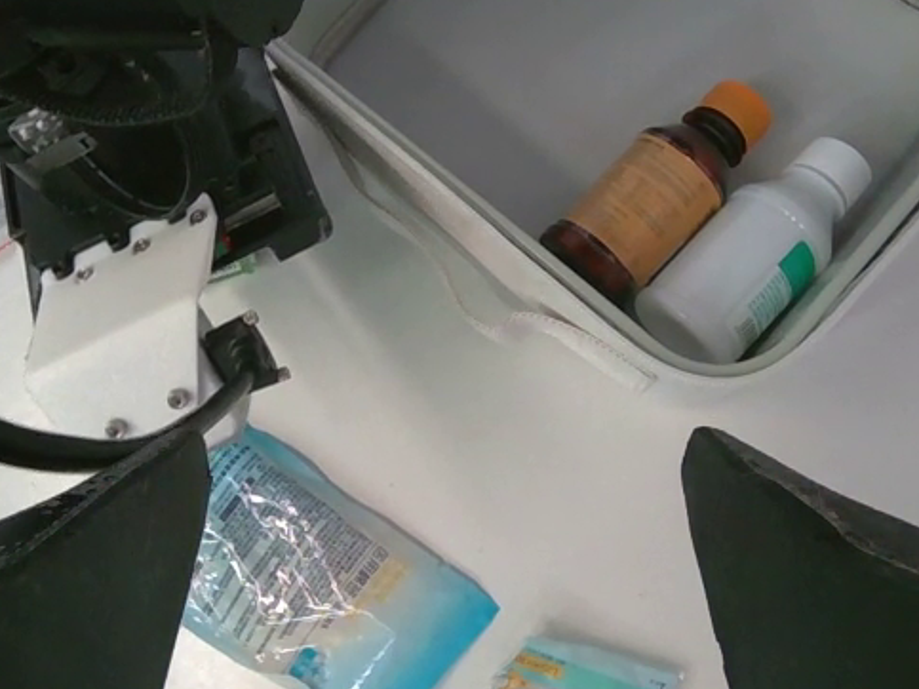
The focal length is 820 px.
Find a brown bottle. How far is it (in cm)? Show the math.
Pixel: (657, 195)
Edges: (630, 150), (706, 222)
Size in pixels = √((706 − 630)² + (222 − 150)²) = 105 px
Real size ≈ 4.1 cm
Distance from the camera = focal length × real size ÷ size in pixels = 820 × 4.1 ÷ 105 = 32.0 cm
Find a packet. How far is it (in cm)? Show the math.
Pixel: (332, 608)
Edges: (242, 663), (373, 512)
Size in pixels = √((373 − 242)² + (663 − 512)²) = 200 px
Real size ≈ 8.2 cm
Distance from the camera = focal length × real size ÷ size in pixels = 820 × 8.2 ÷ 200 = 33.6 cm
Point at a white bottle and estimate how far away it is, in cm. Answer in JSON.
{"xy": [758, 255], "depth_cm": 30.4}
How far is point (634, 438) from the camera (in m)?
0.34
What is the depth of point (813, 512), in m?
0.10
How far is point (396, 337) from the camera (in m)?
0.36
